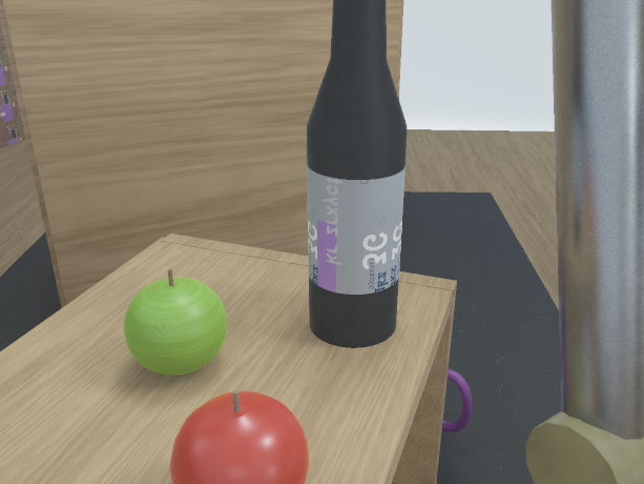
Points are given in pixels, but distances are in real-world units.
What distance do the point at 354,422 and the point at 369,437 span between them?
0.014 meters

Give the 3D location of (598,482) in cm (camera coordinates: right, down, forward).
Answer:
(19.2, 16.7, 42.9)

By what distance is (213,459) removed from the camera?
0.841ft

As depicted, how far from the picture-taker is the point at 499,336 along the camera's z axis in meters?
0.859

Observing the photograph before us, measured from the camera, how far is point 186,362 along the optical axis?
0.362m

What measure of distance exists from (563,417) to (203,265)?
0.982 feet

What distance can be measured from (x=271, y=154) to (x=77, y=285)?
289mm

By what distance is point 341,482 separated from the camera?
1.007ft

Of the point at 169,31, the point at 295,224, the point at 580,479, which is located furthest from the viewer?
the point at 295,224

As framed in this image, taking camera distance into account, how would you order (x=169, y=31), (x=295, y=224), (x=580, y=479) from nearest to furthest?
(x=580, y=479), (x=169, y=31), (x=295, y=224)

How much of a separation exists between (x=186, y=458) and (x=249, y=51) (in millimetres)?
586

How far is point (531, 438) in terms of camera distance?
0.474m

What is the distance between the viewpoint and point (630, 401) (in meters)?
0.427

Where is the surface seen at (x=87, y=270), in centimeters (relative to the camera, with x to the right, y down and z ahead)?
(-28.5, 3.5, 78.2)

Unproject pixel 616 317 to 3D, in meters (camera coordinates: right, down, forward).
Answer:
(0.196, 0.050, 0.411)

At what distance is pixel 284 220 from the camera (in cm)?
86.6

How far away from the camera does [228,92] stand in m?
0.764

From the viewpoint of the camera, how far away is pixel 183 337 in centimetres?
35.5

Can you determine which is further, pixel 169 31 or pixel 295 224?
pixel 295 224

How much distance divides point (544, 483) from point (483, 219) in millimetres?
794

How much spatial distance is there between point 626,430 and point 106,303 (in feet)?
1.243

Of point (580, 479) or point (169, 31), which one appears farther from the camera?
point (169, 31)
